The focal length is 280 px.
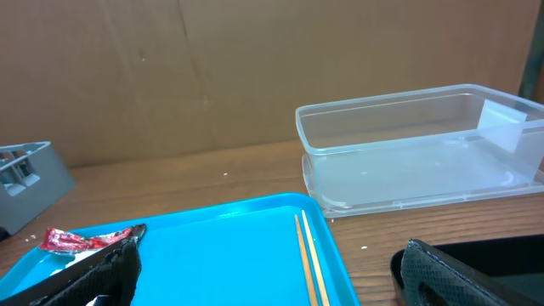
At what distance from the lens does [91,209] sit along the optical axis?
0.493 metres

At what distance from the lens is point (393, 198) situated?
374 mm

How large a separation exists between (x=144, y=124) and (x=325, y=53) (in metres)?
0.426

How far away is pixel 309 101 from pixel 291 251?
35.5 centimetres

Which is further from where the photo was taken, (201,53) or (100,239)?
(201,53)

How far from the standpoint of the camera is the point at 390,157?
1.111 ft

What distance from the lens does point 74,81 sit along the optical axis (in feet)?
1.901

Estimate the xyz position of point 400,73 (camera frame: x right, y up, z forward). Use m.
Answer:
(0.271, 0.162, 0.566)

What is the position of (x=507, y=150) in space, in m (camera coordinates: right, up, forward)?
(0.296, 0.001, 0.340)

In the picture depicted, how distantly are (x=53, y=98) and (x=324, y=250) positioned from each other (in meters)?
0.649

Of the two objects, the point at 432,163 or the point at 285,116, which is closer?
the point at 432,163

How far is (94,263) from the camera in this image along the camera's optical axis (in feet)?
0.240

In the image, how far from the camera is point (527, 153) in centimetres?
34.3

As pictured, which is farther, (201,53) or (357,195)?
(201,53)

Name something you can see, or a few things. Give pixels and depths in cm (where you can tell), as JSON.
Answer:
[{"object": "clear plastic tub", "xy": [408, 153]}, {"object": "red wrapper", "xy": [77, 240], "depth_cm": 37.1}]

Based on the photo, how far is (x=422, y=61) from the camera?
0.554m

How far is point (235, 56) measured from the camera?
0.553 metres

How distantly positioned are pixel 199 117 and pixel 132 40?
198mm
